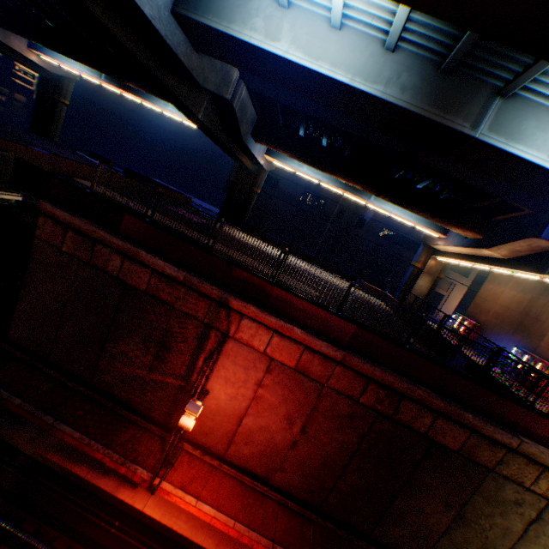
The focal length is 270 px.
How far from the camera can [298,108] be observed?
631 inches

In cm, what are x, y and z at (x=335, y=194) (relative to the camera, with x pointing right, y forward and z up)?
(887, 3972, 1161)

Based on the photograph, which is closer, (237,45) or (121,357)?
(237,45)

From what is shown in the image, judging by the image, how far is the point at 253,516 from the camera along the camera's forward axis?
9.28 m

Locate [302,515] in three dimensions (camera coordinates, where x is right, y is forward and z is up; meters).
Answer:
(1.02, 10.05, -8.84)

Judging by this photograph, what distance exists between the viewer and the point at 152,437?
1035 centimetres

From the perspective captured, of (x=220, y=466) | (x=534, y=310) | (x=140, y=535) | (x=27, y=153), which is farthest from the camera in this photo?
(x=534, y=310)

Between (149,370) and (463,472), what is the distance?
1159 centimetres

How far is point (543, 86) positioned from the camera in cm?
748

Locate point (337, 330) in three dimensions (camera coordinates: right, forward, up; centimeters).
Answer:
(215, 937, -192)

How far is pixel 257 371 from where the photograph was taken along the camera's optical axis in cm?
984

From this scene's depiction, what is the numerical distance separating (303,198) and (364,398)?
3552 centimetres

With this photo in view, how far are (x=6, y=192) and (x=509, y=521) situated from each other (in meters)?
20.5

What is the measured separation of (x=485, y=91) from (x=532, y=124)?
65.9 inches

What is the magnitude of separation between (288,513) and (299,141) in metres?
20.6

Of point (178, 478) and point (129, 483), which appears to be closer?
point (129, 483)

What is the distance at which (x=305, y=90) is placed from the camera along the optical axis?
10.1 metres

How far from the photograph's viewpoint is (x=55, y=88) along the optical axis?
32250 millimetres

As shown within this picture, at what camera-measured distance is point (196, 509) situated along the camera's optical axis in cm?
870

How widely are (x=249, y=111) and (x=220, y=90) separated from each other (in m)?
4.57

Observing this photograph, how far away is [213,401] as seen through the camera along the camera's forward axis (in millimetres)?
10250

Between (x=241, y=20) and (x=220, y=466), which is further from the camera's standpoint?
(x=220, y=466)

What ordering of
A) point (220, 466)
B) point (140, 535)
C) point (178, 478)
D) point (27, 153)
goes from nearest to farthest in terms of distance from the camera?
point (140, 535)
point (178, 478)
point (220, 466)
point (27, 153)
